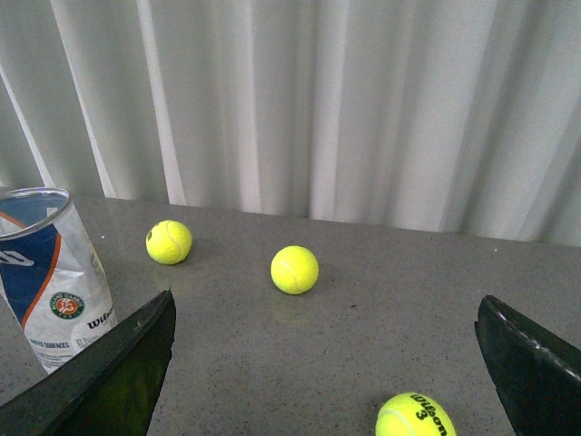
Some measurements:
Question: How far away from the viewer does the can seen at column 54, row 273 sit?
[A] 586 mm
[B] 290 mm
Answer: B

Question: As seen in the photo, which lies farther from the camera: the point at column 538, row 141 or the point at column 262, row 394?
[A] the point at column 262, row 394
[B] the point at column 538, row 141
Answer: B

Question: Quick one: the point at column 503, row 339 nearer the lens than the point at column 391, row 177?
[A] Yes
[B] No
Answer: A

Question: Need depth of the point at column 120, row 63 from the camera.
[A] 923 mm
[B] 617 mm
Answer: B

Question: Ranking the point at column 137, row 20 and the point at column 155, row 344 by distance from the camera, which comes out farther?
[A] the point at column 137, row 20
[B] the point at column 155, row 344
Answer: A

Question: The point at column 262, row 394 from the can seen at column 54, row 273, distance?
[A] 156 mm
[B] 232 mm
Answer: B

